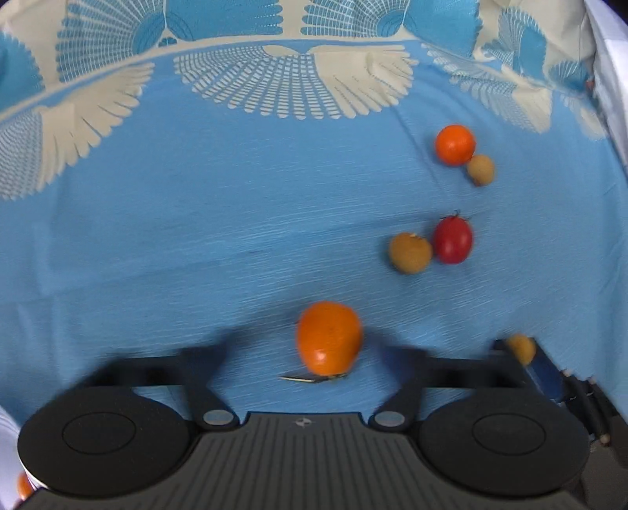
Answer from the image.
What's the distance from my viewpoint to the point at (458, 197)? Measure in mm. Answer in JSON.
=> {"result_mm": 210}
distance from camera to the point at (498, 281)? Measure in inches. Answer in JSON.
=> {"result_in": 7.3}
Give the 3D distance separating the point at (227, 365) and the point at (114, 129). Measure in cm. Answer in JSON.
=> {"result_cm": 22.7}
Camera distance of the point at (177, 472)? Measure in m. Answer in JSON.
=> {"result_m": 0.041}
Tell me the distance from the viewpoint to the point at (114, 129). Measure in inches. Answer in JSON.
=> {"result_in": 8.0}
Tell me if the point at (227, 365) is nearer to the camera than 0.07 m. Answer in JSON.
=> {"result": false}
